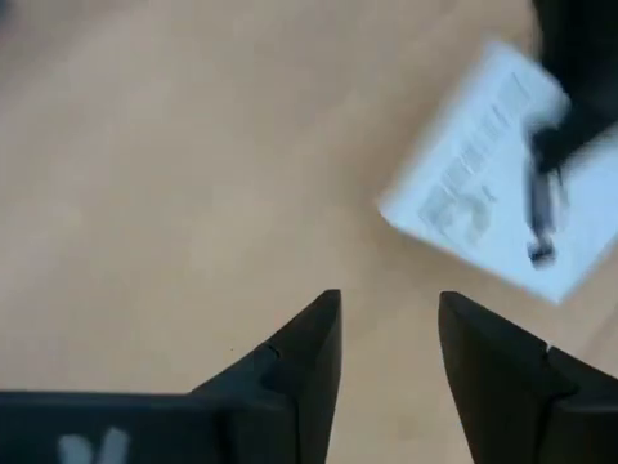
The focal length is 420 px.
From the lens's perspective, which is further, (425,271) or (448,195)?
(425,271)

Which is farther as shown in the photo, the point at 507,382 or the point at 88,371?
the point at 88,371

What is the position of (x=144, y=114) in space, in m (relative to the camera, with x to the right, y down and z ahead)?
(-0.102, -0.073, 0.267)

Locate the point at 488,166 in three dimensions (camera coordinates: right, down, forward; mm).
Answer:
(84, -30, 189)

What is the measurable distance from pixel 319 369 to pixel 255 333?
0.621ft

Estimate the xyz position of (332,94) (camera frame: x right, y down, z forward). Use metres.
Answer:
(0.016, -0.092, 0.281)

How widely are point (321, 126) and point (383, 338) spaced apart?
0.143 m

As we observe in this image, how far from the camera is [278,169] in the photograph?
0.271 m

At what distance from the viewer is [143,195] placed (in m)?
0.260

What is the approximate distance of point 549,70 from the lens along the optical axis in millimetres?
178

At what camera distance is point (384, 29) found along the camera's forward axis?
11.47 inches

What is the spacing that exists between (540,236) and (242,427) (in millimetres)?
208

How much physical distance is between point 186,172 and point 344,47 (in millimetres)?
137

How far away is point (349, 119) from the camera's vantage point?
0.918 ft

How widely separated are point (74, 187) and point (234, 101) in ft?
0.360

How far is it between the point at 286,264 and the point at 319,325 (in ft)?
0.596

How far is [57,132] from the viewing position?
26.1 centimetres

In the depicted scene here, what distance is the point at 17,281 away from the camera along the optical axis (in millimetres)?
247

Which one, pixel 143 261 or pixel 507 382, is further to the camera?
pixel 143 261

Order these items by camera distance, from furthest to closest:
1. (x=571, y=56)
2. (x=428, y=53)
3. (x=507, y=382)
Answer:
(x=428, y=53), (x=571, y=56), (x=507, y=382)

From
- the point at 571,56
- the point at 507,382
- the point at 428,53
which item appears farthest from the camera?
the point at 428,53

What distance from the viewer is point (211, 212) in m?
0.263

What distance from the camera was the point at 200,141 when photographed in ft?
0.881
